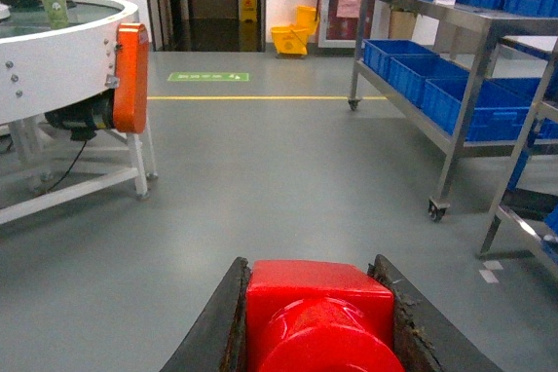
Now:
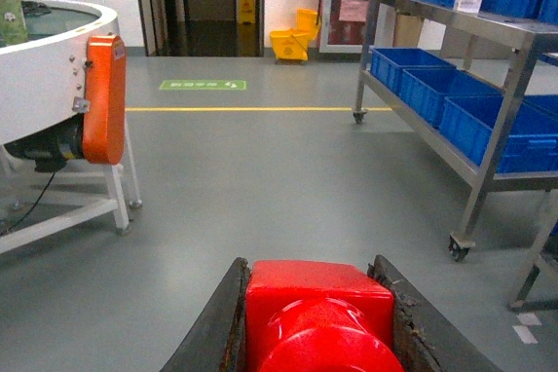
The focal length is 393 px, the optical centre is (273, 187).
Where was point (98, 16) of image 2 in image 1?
[121, 8]
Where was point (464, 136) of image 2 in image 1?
[440, 112]
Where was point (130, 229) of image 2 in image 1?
[148, 195]
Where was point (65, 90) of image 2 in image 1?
[99, 68]
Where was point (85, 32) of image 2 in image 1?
[115, 20]
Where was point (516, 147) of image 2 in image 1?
[482, 118]
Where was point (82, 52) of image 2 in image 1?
[113, 36]
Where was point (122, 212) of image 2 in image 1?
[142, 179]
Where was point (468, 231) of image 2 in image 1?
[444, 192]
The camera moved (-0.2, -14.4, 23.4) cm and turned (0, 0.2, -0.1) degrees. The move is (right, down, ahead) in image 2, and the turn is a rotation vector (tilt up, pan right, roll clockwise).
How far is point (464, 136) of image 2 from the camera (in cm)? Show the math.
Match in image 1: (440, 112)
Lens distortion: small
With the camera's turn undone = (440, 112) rotated by (0, -0.2, 0.1) degrees = (439, 112)
Disparity in x = 439 − 464 = -25 px
Pixels from centre = 439 − 273 = 166 px
Depth = (focal length × move right − pixels from centre × move ahead) / disparity = (393 × (-0.2) − 166 × 23.4) / (-25) = (-78.6 − 3884.4) / (-25) = -3963 / (-25) = 158.5 cm
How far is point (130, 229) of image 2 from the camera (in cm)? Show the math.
Match in image 1: (148, 195)
Lens distortion: small
With the camera's turn undone = (148, 195) rotated by (0, -0.2, 0.1) degrees = (146, 195)
Disparity in y = 195 − 229 = -34 px
Pixels from centre = 195 − 187 = 8 px
Depth = (focal length × move down − pixels from centre × move ahead) / disparity = (393 × (-14.4) − 8 × 23.4) / (-34) = (-5659.2 − 187.2) / (-34) = -5846.4 / (-34) = 172.0 cm
